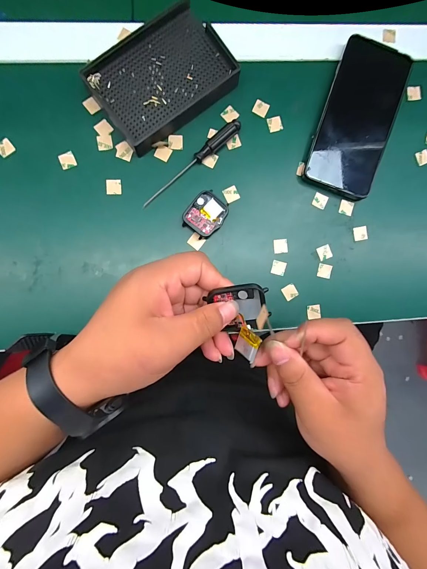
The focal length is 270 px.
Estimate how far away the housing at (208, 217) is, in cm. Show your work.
Edge pixels: (219, 199), (193, 231)
True size parallel to the image plane ≈ 4.4 cm
Size in the image = √((219 − 193)² + (231 − 199)²) = 41 px
Depth = focal length × true size / size in the image = 270 × 4.4 / 41 = 29.0 cm
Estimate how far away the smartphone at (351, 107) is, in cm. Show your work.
Edge pixels: (383, 44), (332, 190)
True size parallel to the image plane ≈ 17.2 cm
Size in the image = √((383 − 332)² + (190 − 44)²) = 155 px
Depth = focal length × true size / size in the image = 270 × 17.2 / 155 = 30.0 cm
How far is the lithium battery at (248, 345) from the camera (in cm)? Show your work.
Edge pixels: (242, 326), (251, 365)
True size parallel to the image plane ≈ 3.0 cm
Size in the image = √((251 − 242)² + (365 − 326)²) = 40 px
Depth = focal length × true size / size in the image = 270 × 3.0 / 40 = 20.2 cm
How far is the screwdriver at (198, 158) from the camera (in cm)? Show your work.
Edge pixels: (143, 206), (239, 122)
True size parallel to the image plane ≈ 13.7 cm
Size in the image = √((239 − 143)² + (206 − 122)²) = 128 px
Depth = focal length × true size / size in the image = 270 × 13.7 / 128 = 28.9 cm
